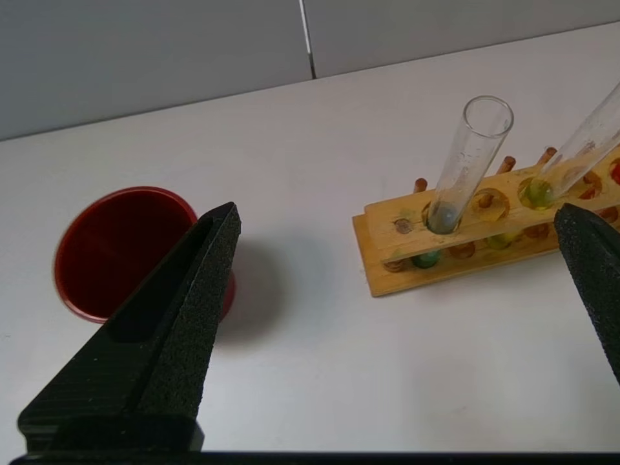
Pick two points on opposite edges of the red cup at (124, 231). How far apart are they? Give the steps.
Real size ≈ 7.9 cm
Edge pixels: (63, 300), (163, 189)
Size in the image = sqrt((163 - 63)^2 + (300 - 189)^2) = 149 px
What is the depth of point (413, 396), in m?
0.288
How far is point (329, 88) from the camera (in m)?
0.399
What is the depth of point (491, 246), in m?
0.320
